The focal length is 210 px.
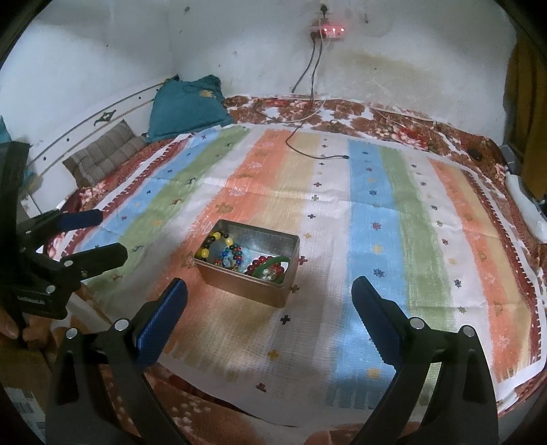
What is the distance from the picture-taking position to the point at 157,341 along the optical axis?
0.070 m

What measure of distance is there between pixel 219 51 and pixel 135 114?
590 mm

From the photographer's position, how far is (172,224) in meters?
0.424

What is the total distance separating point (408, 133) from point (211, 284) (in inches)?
37.71

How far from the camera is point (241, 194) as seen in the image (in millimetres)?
493

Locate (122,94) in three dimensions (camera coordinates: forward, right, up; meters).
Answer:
(0.728, -0.788, 0.682)

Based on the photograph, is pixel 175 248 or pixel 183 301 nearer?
pixel 183 301

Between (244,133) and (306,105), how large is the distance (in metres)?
0.405

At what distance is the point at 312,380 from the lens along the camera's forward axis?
20.6 centimetres

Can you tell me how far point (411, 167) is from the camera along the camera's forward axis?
573mm

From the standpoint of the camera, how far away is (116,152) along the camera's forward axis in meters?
0.674

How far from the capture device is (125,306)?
27.6cm

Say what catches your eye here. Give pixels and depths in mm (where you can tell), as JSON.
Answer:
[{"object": "brown striped cushion", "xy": [102, 154], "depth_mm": 628}, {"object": "socket board", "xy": [330, 30]}]

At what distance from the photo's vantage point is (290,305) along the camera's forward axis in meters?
0.297

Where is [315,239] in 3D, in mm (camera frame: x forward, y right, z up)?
(389, 80, -27)

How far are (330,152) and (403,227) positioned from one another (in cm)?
34.7

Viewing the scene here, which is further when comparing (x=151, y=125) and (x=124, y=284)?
(x=151, y=125)

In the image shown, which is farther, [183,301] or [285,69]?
[285,69]
